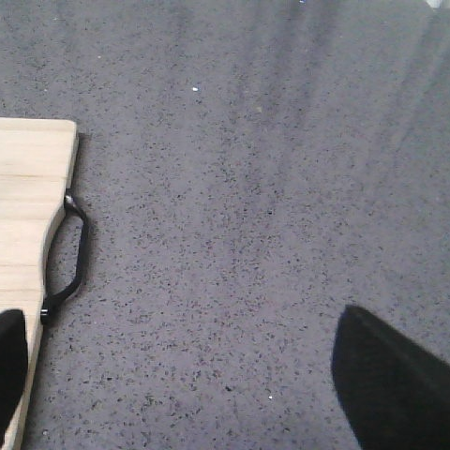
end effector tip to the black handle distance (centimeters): 20.2
